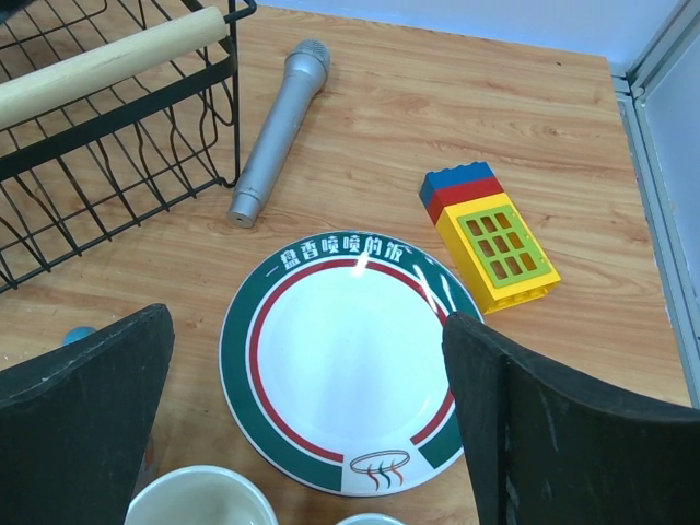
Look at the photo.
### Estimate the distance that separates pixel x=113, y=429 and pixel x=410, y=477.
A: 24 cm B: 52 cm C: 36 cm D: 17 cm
A

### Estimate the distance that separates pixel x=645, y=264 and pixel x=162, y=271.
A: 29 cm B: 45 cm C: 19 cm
B

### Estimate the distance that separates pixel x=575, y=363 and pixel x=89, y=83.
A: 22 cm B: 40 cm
B

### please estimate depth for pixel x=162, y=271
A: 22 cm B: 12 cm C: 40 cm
C

